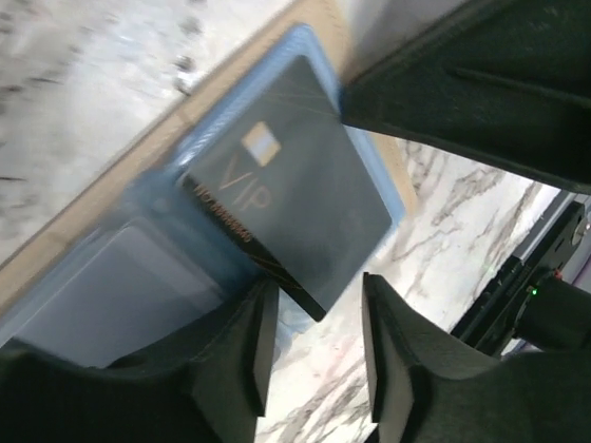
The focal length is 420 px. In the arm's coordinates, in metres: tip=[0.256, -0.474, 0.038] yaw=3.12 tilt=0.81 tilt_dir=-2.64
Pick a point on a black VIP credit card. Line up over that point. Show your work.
Black VIP credit card: pixel (284, 183)
Where the gripper would land: (310, 277)
Gap right in the picture: about -0.007 m
Gap up in the picture: about 0.039 m
Picture right, in the arm's axes = (cos(yaw), sin(yaw)) = (cos(3.12), sin(3.12)) = (-1.000, 0.022)
Picture up, in the arm's axes = (-sin(yaw), cos(yaw)) = (-0.022, -1.000)
Move = gap right * picture right + gap up * picture up = -0.007 * (-1.000, 0.022) + 0.039 * (-0.022, -1.000) = (0.006, -0.039) m
Goal = tip + move = (0.256, -0.474) + (0.006, -0.039) = (0.262, -0.513) m
Distance to move = sqrt(0.006^2 + (-0.039)^2) = 0.039 m
Already lined up (within 0.02 m)? 0.039 >= 0.02, so no
